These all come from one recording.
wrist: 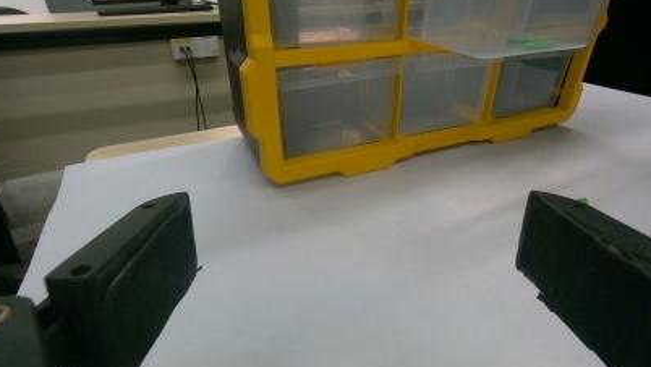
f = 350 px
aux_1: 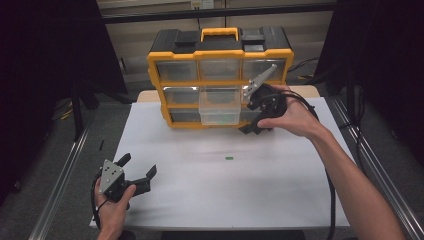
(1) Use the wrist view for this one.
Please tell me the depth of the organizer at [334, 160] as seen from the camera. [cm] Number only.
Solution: 32.8
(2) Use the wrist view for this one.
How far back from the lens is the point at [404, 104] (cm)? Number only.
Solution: 34.7
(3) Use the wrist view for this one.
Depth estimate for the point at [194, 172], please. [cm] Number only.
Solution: 35.5
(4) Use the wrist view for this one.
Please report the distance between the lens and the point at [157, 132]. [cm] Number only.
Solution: 152.6
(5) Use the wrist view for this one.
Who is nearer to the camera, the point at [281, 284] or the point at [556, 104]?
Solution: point at [281, 284]
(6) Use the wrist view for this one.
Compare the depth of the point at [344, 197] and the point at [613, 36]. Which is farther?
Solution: point at [613, 36]
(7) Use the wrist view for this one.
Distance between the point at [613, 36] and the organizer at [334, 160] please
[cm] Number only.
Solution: 110.0
